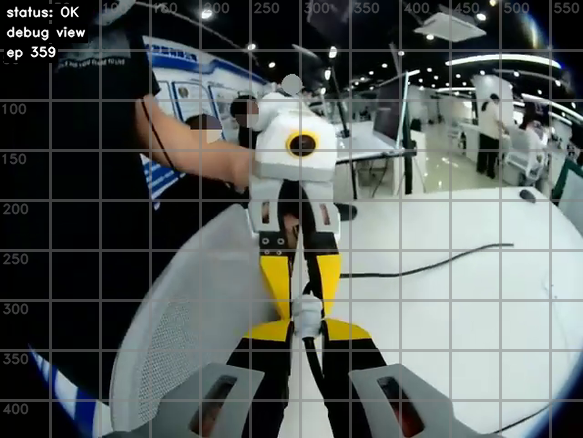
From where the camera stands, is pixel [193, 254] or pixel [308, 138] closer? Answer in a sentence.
Of pixel [193, 254] and pixel [308, 138], the camera is closer to pixel [308, 138].
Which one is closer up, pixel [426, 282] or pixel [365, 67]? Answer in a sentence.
Of pixel [426, 282] and pixel [365, 67], the lower depth value goes to pixel [426, 282].
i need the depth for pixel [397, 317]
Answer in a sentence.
The camera's distance to pixel [397, 317] comes out to 9.8 inches.
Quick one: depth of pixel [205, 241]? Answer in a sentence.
The camera's distance to pixel [205, 241] comes out to 11.4 inches.
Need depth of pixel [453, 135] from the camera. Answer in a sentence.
The camera sees pixel [453, 135] at a depth of 118.1 inches.
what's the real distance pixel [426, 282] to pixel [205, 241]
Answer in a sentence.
A straight line from pixel [426, 282] to pixel [205, 241] would be 15.2 inches long.
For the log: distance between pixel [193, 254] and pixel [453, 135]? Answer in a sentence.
The vector from pixel [193, 254] to pixel [453, 135] has a length of 198.8 inches.
